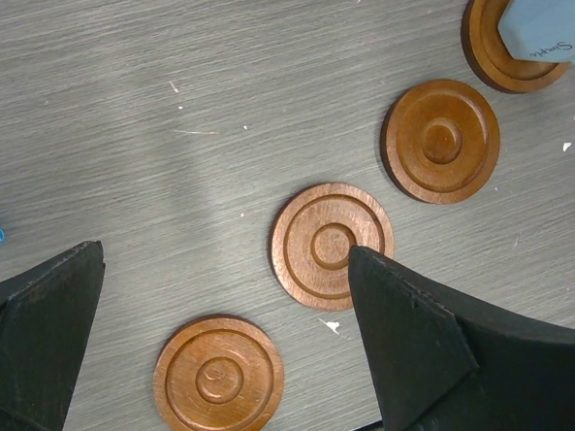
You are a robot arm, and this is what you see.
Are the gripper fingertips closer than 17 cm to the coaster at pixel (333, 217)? No
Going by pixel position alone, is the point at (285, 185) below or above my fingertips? Above
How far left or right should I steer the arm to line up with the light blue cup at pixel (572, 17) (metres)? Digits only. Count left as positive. -0.243
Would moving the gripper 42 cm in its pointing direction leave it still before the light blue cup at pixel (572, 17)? No
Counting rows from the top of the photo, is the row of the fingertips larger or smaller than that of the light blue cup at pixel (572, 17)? Larger
